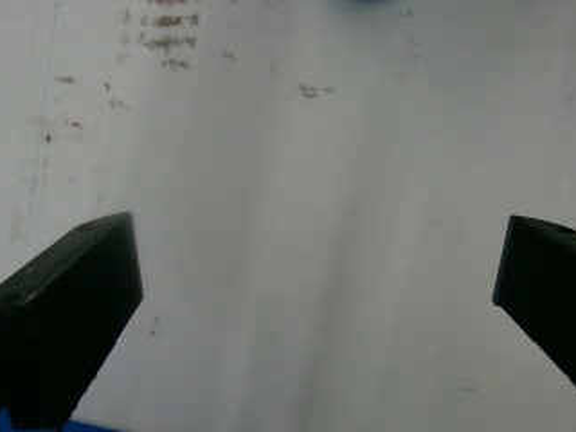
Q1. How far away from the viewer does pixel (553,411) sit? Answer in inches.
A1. 7.6 inches

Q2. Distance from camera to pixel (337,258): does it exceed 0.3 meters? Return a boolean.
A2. False

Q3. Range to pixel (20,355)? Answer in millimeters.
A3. 60 millimeters

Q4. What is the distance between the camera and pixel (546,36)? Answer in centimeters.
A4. 18.7 centimeters

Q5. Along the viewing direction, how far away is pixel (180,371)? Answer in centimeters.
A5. 20.1 centimeters

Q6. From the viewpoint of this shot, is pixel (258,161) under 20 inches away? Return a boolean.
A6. True

